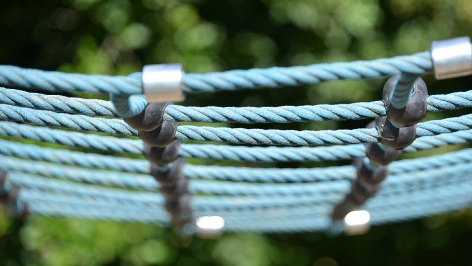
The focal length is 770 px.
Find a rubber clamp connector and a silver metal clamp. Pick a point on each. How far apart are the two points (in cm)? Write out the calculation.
Rubber clamp connector: at (411, 106), depth ≈ 69.5 cm
Silver metal clamp: at (452, 58), depth ≈ 63.2 cm
Gap in the image plane ≈ 4.3 cm
Depth gap = 69.5 - 63.2 = 6.3 cm
Distance = √(gap in the image plane² + depth gap²) = √(4.3² + 6.3²) = 7.6 cm
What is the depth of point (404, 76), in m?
0.660
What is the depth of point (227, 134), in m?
0.772
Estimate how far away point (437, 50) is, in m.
0.636
